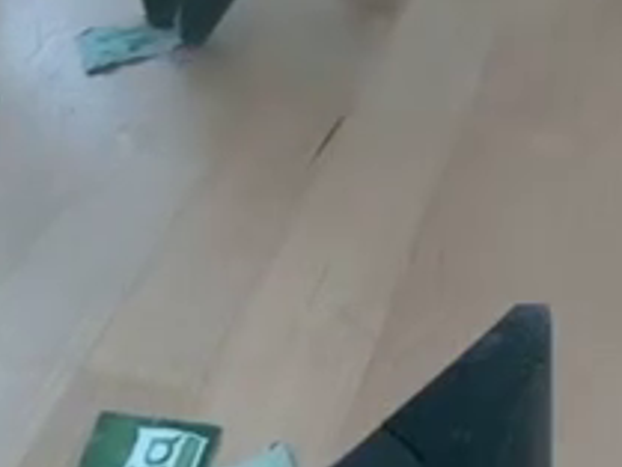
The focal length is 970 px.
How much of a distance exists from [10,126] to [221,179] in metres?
0.108

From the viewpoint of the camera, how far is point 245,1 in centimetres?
48.5

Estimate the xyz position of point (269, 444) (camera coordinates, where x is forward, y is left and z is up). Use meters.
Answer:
(0.308, 0.011, -0.065)

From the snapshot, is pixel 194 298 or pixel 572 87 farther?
pixel 572 87

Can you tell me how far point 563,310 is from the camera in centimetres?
31.4

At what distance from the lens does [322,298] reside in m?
0.343

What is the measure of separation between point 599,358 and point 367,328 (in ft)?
0.258

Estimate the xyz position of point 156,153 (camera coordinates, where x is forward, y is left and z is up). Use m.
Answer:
(0.418, 0.060, 0.033)

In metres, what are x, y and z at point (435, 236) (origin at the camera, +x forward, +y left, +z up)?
(0.352, -0.046, -0.001)

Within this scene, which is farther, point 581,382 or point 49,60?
point 49,60

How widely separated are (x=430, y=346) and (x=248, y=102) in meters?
0.157

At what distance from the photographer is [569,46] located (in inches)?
16.17

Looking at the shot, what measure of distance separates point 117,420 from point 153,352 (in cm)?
2.8

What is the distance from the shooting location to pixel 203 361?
0.336 metres

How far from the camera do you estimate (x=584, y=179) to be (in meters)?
0.353

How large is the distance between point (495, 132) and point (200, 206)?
118 mm

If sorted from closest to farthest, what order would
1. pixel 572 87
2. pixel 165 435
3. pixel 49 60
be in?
pixel 165 435 → pixel 572 87 → pixel 49 60

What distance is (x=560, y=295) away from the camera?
0.319 metres

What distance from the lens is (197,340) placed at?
1.125 feet

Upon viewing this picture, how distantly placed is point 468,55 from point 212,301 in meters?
0.159

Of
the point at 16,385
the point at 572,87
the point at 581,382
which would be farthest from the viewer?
the point at 572,87

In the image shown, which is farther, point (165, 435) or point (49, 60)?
point (49, 60)

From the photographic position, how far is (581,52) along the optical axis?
40.6cm
